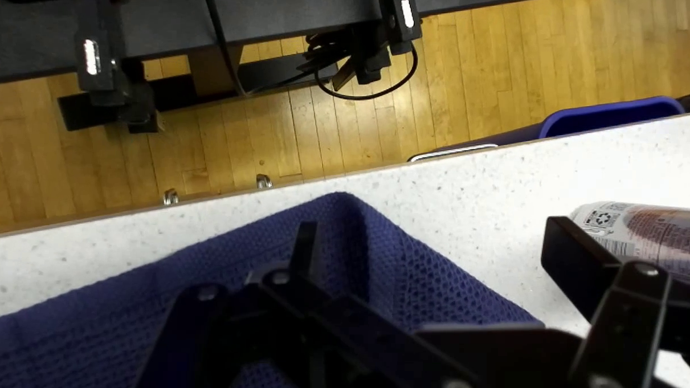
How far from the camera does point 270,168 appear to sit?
3.569ft

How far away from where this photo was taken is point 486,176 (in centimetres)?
26.8

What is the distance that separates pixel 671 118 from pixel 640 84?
1407 millimetres

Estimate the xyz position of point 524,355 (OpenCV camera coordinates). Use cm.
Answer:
(3.7, 3.3, 8.5)

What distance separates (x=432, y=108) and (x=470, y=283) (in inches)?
40.99

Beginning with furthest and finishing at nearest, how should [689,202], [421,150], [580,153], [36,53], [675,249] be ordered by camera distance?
1. [421,150]
2. [689,202]
3. [580,153]
4. [36,53]
5. [675,249]

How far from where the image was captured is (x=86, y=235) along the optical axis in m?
0.203

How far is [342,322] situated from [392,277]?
13.4 centimetres

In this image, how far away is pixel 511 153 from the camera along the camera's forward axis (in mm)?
273

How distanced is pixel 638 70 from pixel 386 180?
1.615m

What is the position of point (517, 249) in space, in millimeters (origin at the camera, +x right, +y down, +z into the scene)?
(116, 37, 278)

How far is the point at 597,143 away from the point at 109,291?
1.048 feet

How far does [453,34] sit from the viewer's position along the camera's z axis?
3.997ft

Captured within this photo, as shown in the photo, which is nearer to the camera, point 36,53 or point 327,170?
point 36,53

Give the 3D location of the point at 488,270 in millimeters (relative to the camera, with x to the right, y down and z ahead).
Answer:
(94, 50, 272)

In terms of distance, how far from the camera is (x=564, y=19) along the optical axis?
4.379 ft

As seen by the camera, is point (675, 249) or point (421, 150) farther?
point (421, 150)

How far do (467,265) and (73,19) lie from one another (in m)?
0.295

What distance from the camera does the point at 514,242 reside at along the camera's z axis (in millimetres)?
277

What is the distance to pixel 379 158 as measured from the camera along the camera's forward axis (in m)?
1.168

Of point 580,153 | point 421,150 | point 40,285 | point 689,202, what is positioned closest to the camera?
point 40,285

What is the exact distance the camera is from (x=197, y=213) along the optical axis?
21.7 centimetres

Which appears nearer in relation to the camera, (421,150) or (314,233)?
(314,233)
